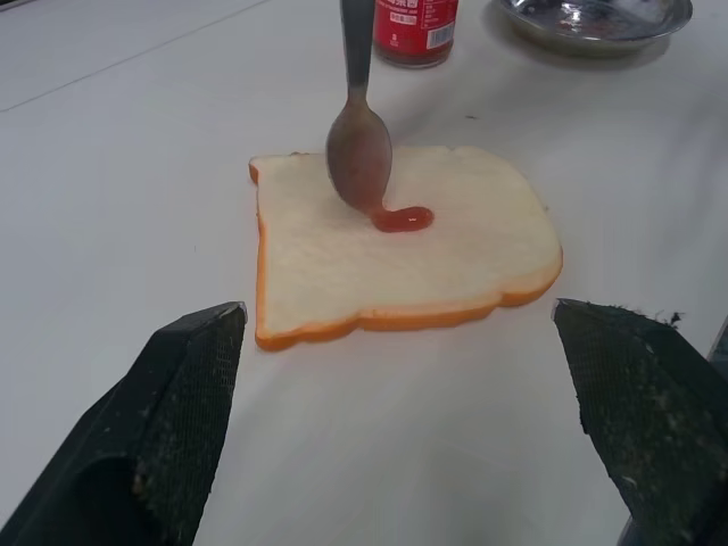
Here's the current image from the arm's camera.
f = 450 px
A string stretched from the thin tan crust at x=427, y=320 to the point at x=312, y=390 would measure 5 centimetres.
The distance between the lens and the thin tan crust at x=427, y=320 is 18 centimetres.
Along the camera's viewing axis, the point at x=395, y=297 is 19 centimetres out.
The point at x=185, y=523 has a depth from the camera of 7 centimetres.
